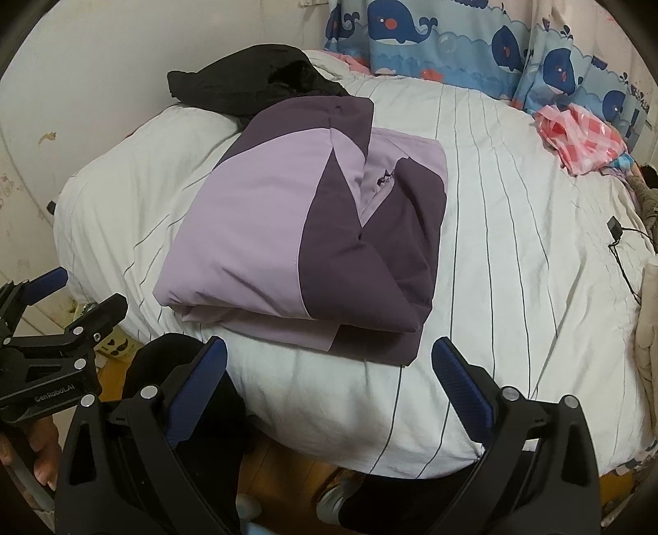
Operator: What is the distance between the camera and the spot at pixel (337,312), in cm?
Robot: Close to 16.9 centimeters.
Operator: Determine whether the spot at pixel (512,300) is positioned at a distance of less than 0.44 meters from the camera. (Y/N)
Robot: Y.
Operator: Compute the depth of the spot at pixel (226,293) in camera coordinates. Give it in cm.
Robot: Close to 18.7 centimeters.
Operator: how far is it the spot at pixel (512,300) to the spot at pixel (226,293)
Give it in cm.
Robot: Around 33.0 centimeters, point to point.
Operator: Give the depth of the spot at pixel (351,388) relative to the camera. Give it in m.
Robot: 0.223 meters from the camera.
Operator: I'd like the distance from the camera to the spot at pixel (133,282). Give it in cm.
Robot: I'd say 27.6 centimeters.
